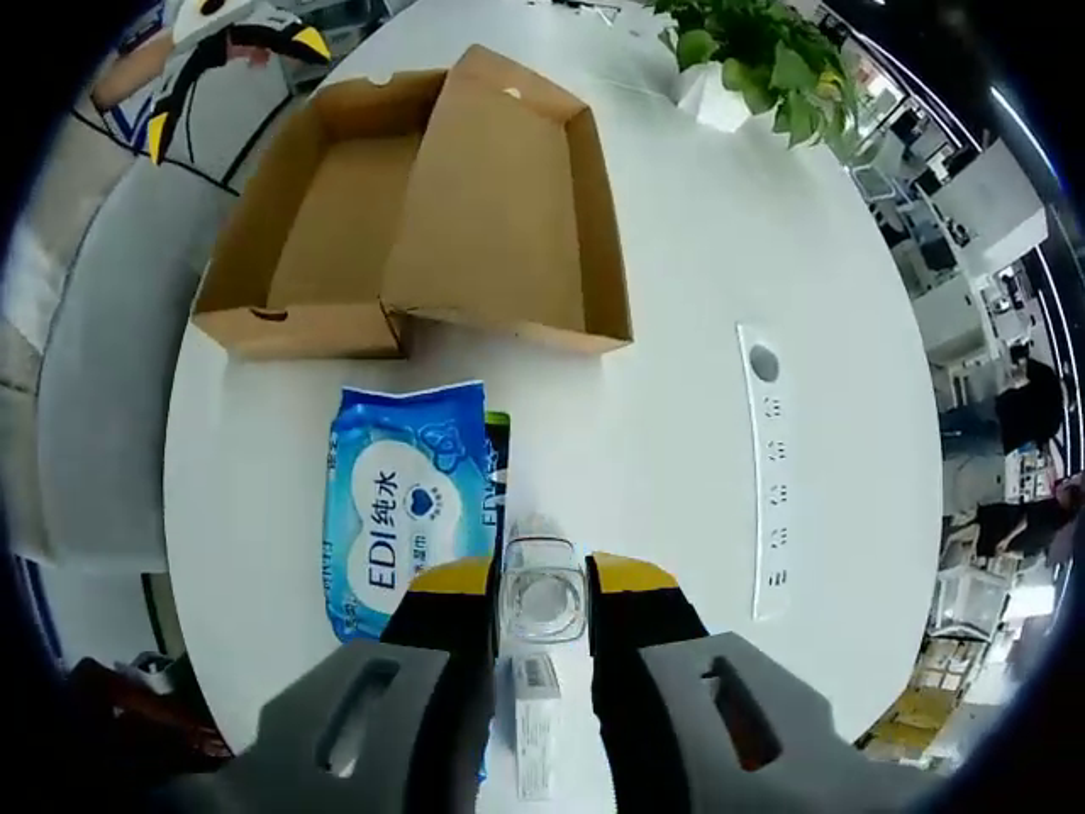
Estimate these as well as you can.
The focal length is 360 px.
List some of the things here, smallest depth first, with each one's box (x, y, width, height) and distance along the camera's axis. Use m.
1. blue wet wipes pack: [322, 383, 171, 258]; 0.203 m
2. open brown cardboard box: [193, 46, 439, 312]; 0.224 m
3. white power strip: [736, 324, 64, 297]; 0.302 m

